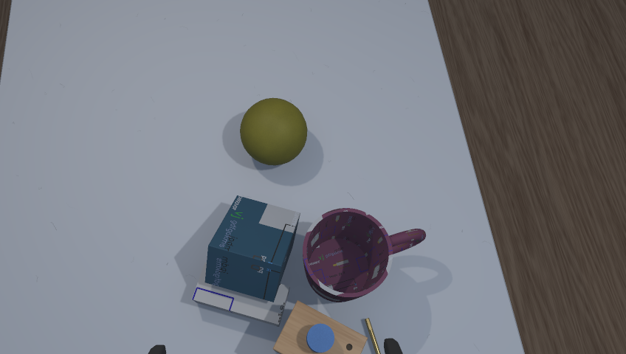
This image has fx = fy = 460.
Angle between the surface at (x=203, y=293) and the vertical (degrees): 90 degrees
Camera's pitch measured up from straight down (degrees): 22 degrees
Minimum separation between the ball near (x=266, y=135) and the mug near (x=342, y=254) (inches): 3 inches
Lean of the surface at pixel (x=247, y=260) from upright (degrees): 35 degrees
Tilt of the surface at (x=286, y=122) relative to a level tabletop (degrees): 24 degrees
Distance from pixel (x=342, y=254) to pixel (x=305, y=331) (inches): 4 inches
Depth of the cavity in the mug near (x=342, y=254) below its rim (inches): 3 inches
